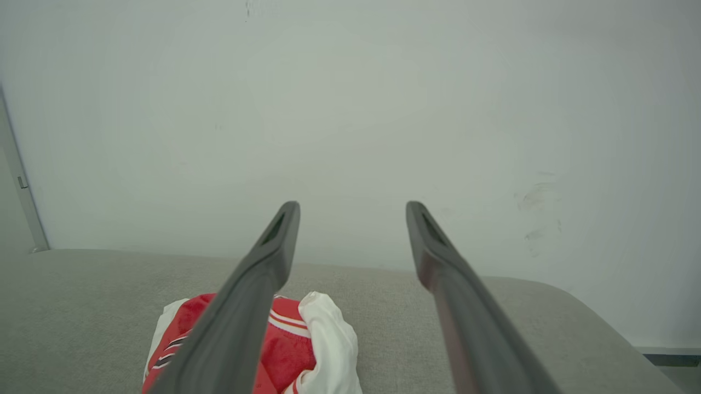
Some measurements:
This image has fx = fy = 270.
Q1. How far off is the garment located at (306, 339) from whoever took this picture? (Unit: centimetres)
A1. 25.6 cm

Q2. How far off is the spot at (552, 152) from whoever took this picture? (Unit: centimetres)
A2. 57.0 cm

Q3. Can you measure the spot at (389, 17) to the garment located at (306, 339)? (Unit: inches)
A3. 23.2 in

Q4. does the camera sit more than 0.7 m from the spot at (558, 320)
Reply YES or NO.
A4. NO

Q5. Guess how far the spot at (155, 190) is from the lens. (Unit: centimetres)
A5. 69.4 cm

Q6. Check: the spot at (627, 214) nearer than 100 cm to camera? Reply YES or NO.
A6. YES

